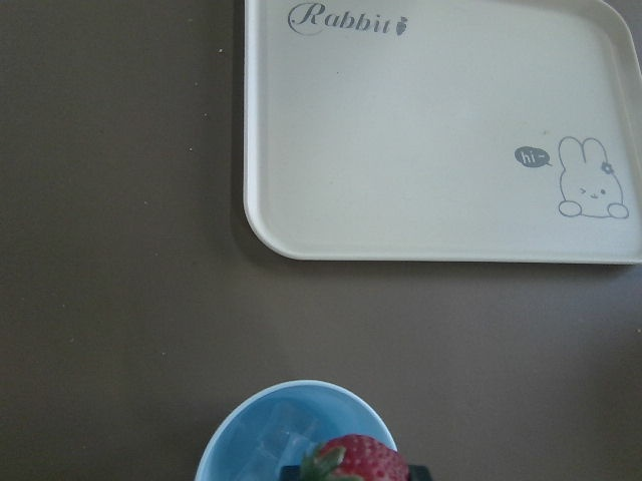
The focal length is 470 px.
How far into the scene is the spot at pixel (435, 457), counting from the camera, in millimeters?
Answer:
263 millimeters
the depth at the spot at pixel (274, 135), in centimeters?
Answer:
29.0 centimeters
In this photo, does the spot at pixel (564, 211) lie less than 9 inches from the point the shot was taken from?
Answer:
Nope
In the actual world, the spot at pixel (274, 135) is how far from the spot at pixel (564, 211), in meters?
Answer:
0.207 meters
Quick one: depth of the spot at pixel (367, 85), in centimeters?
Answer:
31.5 centimeters
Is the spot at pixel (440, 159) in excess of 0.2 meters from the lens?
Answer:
Yep
